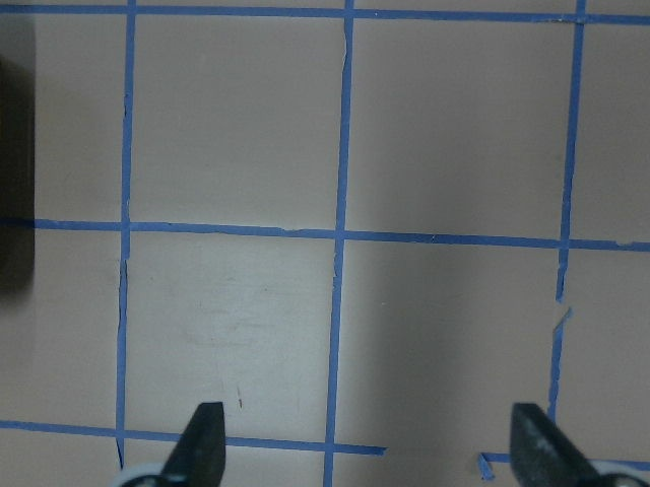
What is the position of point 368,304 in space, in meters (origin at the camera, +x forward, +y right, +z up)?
(0.519, 0.045, -0.066)

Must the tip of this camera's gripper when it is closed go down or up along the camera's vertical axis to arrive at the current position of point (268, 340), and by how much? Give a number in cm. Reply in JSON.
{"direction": "down", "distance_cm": 4.9}

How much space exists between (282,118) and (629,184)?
37.6cm

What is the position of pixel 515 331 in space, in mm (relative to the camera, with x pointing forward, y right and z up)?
(511, 204, -93)

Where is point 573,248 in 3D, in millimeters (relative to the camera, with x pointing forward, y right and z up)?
(504, 263, -3)

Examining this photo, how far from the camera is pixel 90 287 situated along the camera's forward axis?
53.5 centimetres

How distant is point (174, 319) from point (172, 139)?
20.1cm

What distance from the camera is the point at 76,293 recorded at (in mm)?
536

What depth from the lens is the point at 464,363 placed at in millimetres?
516

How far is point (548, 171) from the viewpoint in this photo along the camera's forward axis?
50.1cm

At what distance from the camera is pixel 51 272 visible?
536mm

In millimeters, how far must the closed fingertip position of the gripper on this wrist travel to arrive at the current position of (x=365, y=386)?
377

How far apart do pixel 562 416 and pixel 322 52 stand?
0.474m

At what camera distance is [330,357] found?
52.3cm

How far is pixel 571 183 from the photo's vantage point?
1.642 feet

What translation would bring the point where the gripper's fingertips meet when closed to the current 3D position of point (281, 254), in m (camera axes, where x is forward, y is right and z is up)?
(0.361, -0.063, 0.048)

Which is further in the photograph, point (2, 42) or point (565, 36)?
point (2, 42)

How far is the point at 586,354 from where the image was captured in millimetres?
508

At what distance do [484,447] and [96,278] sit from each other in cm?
47.3

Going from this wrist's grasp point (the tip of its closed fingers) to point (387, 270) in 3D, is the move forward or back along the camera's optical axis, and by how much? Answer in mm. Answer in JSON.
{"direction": "forward", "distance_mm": 355}

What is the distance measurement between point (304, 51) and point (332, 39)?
0.033 meters

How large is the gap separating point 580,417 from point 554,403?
0.033 metres

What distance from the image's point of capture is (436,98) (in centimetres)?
50.4
